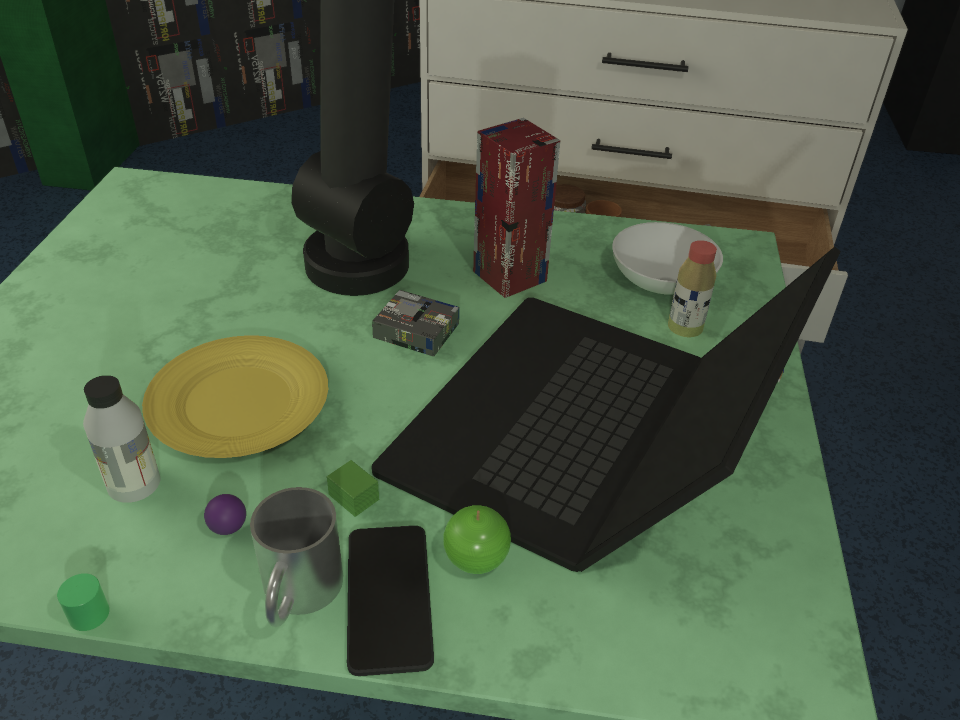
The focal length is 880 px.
[request] Which of these two is further from the camera: the box seen at [514, 205], the ball seen at [225, 514]?
[reply] the box
[request] How do pixel [684, 194] and the bottle seen at [119, 441] compare, which is closer to the camera?
[reply] the bottle seen at [119, 441]
[request] Pixel [401, 545] is it farther from camera than pixel [232, 278]? Yes or no?
[reply] no
[request] depth check: pixel [800, 373] beyond pixel [417, 625]? Yes or no?
[reply] yes
[request] distance camera the mug seen at [298, 569]
[reply] 71.7 centimetres
